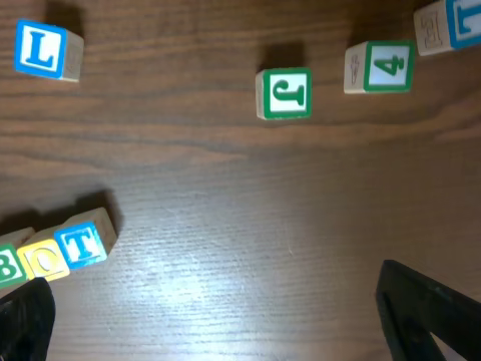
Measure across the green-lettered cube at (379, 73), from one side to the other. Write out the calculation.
Actual size ≈ 3.0 cm
Edge pixels: (379, 41), (379, 92)
Size in pixels = 92 - 41 = 51 px
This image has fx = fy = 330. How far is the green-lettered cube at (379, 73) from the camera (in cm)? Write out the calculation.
Depth = focal length × actual size / size in pixels = 330 × 3.0 / 51 = 19.4 cm
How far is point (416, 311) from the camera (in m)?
0.078
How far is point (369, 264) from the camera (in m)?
0.264
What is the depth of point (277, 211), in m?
0.253
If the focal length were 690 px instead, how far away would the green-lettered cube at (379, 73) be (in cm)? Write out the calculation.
Depth = focal length × actual size / size in pixels = 690 × 3.0 / 51 = 40.6 cm
